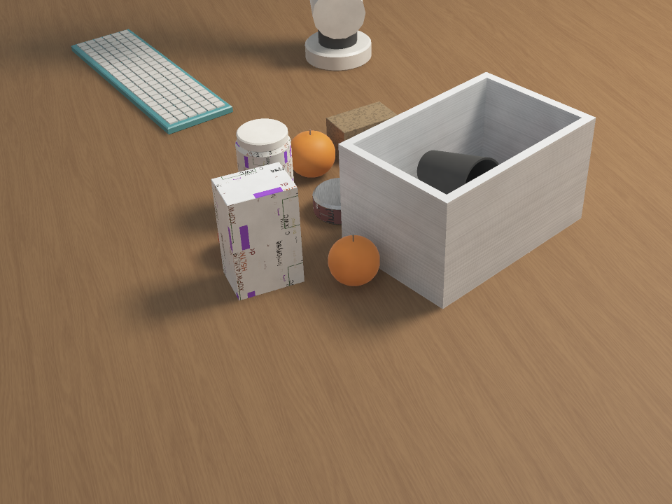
(1) Give the depth of the keyboard near [152, 81] relative to the camera. Roughly is fine.
Solution: about 1.8 m
(2) Distance, the spot at [594, 162] to the keyboard near [152, 81]? Roughly is fine.
Solution: about 0.8 m
(3) The box near [259, 229] closer than 3 m to the lens?
Solution: yep
